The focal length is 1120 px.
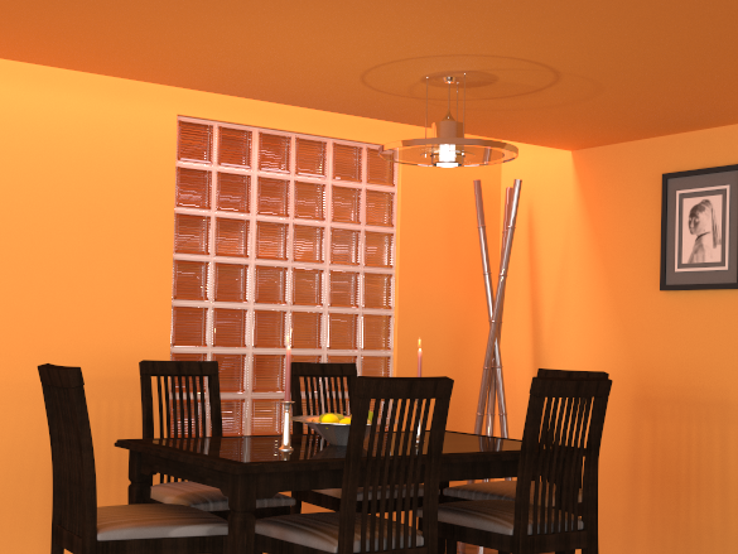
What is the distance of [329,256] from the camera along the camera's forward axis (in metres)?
4.63

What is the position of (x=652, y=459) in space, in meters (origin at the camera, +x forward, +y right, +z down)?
(4.45, 1.11, 0.72)

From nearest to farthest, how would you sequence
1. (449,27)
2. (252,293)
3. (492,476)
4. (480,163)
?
(449,27) < (492,476) < (480,163) < (252,293)

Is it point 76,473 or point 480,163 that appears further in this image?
point 480,163

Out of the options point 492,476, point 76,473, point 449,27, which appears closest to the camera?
point 76,473

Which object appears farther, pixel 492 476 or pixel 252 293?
pixel 252 293

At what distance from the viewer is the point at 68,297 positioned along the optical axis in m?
3.92

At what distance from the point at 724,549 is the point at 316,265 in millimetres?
1889

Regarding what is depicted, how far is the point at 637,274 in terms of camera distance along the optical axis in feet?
15.0

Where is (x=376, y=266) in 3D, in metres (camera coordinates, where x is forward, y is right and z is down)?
(4.77, 0.03, -0.04)

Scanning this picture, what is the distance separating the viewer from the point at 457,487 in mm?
3719

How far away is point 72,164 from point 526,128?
5.65 feet

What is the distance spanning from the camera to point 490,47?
319cm

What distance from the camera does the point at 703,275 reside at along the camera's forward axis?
169 inches

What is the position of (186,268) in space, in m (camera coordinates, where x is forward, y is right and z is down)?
(4.22, -0.70, -0.03)

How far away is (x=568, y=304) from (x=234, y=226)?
1.49 meters

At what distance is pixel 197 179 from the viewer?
14.0 ft

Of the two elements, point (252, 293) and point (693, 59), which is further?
point (252, 293)

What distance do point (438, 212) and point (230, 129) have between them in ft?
3.56

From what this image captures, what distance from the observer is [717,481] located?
4.21 m

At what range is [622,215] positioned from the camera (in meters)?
4.64

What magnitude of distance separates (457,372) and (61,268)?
6.26ft

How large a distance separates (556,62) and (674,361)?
154 centimetres
